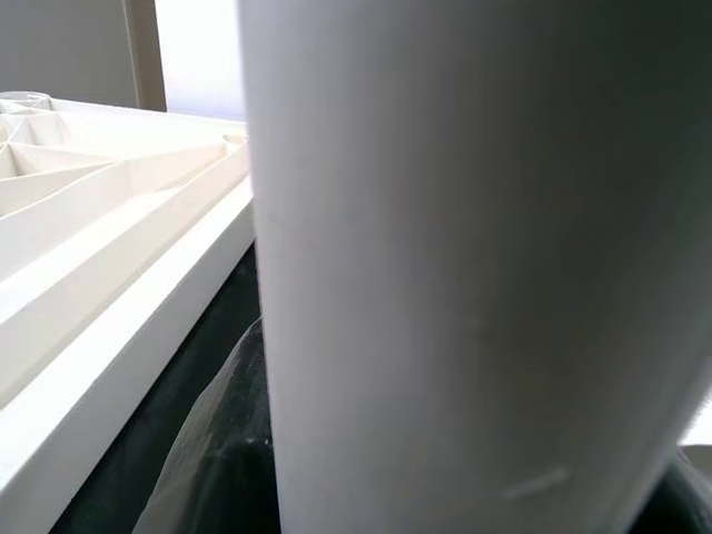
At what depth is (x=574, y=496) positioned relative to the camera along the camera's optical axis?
64 mm

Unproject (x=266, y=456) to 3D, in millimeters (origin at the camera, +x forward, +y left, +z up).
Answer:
(63, 12, -28)

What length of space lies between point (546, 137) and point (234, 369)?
0.185 feet

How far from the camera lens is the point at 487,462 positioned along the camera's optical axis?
6.1 centimetres

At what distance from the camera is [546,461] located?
61mm

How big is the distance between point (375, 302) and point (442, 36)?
0.101 ft

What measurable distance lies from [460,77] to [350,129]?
0.044ft

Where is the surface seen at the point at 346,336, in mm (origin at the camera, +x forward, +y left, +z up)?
(60, 1, -11)

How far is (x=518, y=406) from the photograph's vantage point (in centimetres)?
5.7

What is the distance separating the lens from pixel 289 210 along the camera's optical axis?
6.2 cm

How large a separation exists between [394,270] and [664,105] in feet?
0.106

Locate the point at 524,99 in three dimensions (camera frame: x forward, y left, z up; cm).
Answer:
(4.5, -1.7, 1.6)

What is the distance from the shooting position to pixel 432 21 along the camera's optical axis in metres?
0.045

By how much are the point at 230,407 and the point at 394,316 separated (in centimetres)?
2.8

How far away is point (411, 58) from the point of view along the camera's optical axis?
0.155ft

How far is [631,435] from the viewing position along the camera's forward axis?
0.061 meters

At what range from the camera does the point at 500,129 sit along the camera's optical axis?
0.046 m
